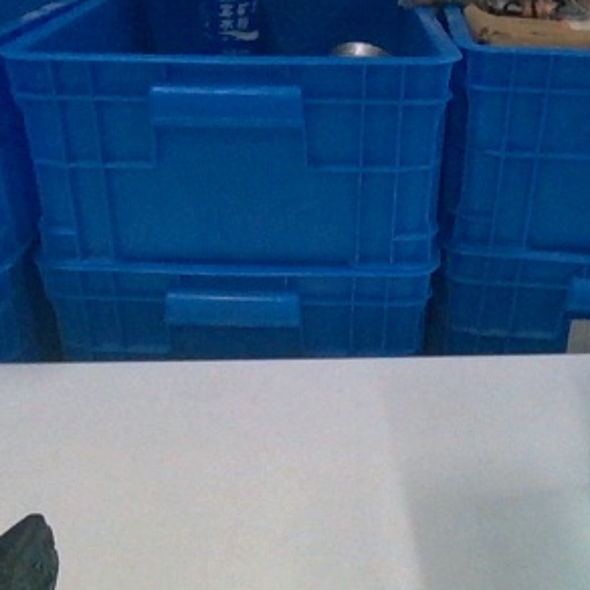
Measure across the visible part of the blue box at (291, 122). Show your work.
Actual size ≈ 28.6 cm
Edges: (27, 122), (441, 122)
Size in pixels = 441 − 27 = 414 px
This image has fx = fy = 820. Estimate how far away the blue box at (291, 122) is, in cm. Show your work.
Distance = focal length × actual size / size in pixels = 820 × 28.6 / 414 = 56.6 cm
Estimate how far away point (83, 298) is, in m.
0.633
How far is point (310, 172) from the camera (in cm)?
58.0
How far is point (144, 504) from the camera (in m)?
0.466
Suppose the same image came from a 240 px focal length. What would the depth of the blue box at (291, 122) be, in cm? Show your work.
Distance = focal length × actual size / size in pixels = 240 × 28.6 / 414 = 16.6 cm
